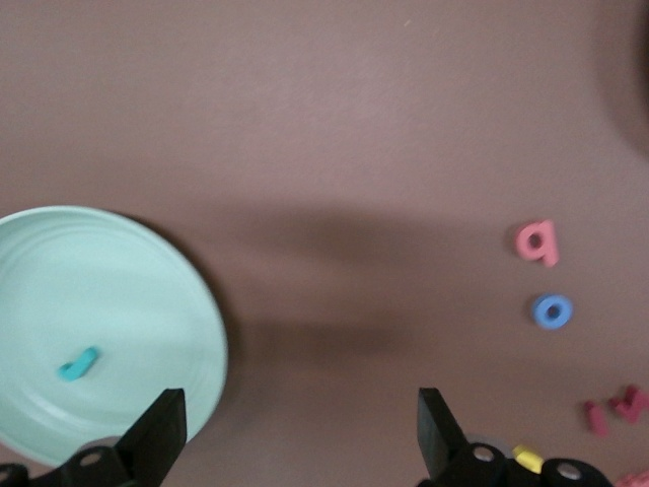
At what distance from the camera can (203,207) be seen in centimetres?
27.3

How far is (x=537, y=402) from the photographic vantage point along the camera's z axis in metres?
0.303

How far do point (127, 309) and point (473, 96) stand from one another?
0.925ft

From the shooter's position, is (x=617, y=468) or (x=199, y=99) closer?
(x=199, y=99)

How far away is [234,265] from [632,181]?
0.920 feet

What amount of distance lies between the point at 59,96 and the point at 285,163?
0.156 m

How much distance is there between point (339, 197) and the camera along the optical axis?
0.887 feet

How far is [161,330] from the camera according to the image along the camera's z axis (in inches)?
11.29

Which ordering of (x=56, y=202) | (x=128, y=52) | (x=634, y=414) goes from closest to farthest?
(x=128, y=52), (x=56, y=202), (x=634, y=414)

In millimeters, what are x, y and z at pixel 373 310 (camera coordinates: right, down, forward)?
(34, 46, 288)

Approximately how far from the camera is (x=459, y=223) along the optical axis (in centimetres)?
27.3

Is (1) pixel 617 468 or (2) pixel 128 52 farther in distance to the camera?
(1) pixel 617 468

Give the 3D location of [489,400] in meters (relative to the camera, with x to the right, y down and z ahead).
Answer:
(0.125, 0.118, 0.303)

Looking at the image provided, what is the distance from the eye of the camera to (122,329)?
288mm

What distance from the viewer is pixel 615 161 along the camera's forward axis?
26.2cm

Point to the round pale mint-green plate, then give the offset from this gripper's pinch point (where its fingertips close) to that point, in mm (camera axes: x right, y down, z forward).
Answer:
(152, 264), offset (-112, -51, 109)

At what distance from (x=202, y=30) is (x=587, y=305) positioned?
32.7 centimetres

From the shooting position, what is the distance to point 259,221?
275 mm
